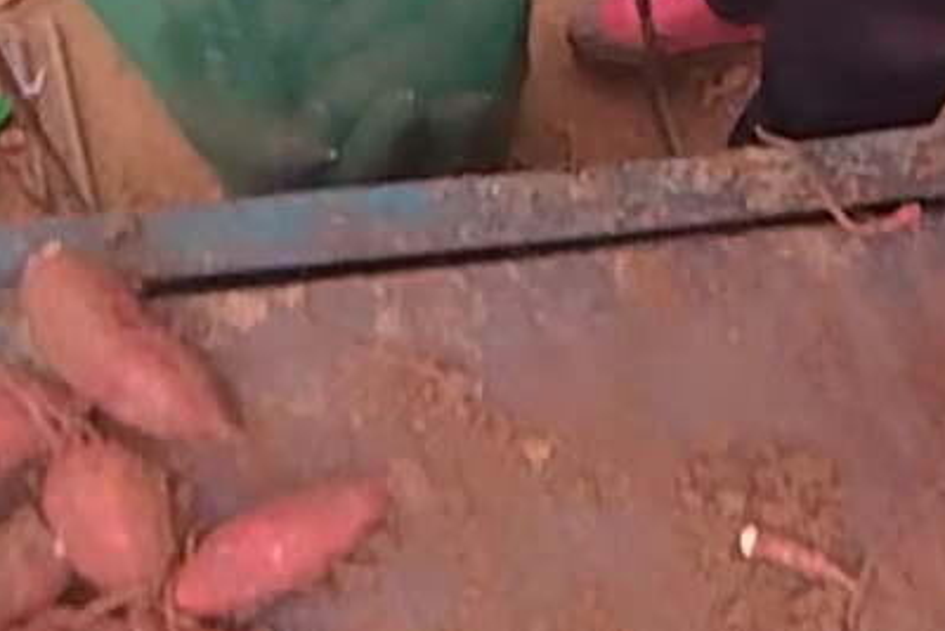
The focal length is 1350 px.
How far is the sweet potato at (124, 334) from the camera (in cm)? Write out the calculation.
Edge pixels: (36, 251), (228, 441)
Actual size ~ 12.1 cm
Apparent size = sqrt((228 - 36)**2 + (441 - 251)**2) = 270 px
Distance from the camera = focal length * actual size / apparent size = 1350 * 12.1 / 270 = 60.5 cm
